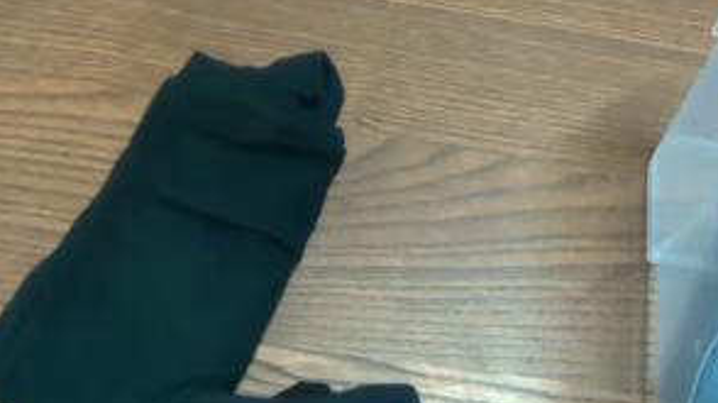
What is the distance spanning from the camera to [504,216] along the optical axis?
0.408m

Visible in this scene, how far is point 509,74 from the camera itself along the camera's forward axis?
0.447 metres

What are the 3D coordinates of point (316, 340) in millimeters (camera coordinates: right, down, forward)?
(-19, 66, 375)

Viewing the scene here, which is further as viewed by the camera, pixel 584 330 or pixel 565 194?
pixel 565 194

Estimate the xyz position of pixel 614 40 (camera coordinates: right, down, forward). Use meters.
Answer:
(0.151, -0.095, 0.462)

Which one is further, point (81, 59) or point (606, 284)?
point (81, 59)

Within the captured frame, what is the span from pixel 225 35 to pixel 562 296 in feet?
0.755

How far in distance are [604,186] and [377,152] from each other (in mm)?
123

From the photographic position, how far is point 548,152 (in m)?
0.426

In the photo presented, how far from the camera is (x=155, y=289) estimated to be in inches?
13.49

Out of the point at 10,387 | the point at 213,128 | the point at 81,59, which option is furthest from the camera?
the point at 81,59

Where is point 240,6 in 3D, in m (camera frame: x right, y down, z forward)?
(-0.065, -0.109, 0.456)

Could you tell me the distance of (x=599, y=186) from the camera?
418 millimetres

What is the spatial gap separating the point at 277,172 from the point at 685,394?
0.719 ft

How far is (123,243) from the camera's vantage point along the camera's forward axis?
1.146 feet

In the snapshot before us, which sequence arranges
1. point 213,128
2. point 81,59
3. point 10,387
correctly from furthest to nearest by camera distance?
point 81,59
point 213,128
point 10,387

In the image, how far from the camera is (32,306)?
1.137ft

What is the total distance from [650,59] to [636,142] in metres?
0.059

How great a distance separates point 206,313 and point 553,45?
0.253m

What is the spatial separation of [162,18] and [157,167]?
0.410 ft

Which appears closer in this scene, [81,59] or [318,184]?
[318,184]

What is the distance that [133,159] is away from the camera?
0.368 m

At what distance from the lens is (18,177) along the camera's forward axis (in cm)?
40.4
